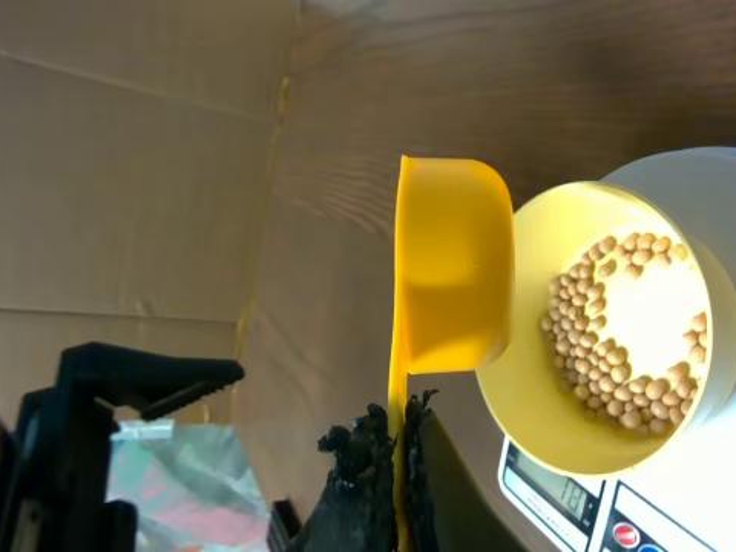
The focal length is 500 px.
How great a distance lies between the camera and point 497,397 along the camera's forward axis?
0.241 metres

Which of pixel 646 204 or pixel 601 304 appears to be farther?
pixel 601 304

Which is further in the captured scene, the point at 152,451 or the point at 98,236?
the point at 152,451

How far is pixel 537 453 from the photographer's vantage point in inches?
8.37

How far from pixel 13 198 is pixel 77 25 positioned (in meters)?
0.277

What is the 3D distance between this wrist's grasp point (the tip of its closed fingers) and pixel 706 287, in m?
0.124

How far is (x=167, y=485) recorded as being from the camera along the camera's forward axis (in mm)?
1005

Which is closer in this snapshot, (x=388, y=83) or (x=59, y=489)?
(x=59, y=489)

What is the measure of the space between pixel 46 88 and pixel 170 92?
173 mm

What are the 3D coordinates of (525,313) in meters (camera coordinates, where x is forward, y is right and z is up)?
(0.261, 0.084, -0.020)

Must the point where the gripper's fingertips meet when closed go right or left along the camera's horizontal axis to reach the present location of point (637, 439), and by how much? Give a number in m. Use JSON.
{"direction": "right", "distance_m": 0.112}

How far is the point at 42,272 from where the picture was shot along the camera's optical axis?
80.8 centimetres

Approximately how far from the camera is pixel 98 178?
2.647ft

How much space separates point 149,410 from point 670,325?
0.268m

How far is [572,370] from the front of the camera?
0.244m

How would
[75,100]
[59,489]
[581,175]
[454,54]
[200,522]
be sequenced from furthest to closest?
[200,522] > [75,100] > [454,54] > [581,175] > [59,489]

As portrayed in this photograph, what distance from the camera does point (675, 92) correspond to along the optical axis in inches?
10.09

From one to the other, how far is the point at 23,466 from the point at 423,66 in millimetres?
444

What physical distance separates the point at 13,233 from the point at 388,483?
89.8 cm

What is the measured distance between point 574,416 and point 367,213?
368 millimetres

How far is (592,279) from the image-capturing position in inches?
9.51

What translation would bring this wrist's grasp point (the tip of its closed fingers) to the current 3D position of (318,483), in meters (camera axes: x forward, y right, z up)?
(0.506, -0.062, -0.216)

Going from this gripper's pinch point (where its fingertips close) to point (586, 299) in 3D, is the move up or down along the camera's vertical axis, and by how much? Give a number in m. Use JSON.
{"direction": "up", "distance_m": 0.022}

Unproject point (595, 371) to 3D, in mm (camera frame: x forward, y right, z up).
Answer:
(231, 108, -45)

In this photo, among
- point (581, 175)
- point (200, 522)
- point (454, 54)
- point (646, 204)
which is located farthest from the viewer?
point (200, 522)

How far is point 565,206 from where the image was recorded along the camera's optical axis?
21.8 centimetres

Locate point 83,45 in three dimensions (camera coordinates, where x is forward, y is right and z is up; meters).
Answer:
(0.751, -0.426, 0.347)
